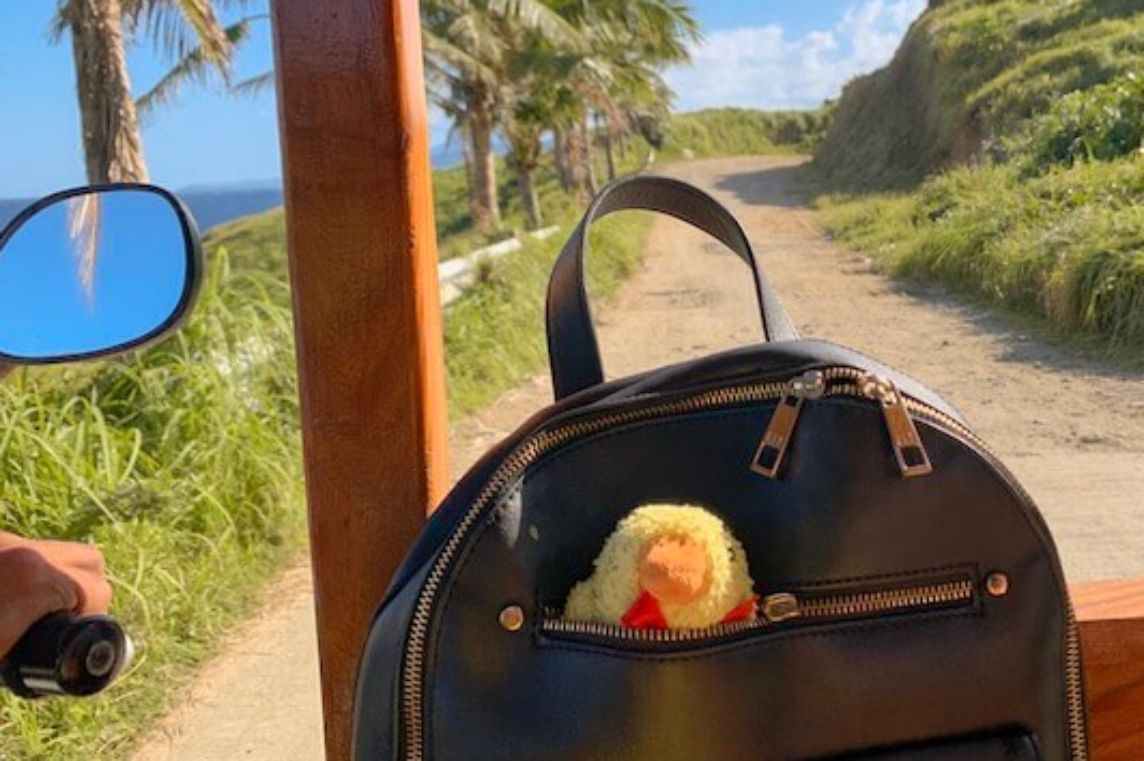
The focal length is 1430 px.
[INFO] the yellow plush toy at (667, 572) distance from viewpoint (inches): 20.0
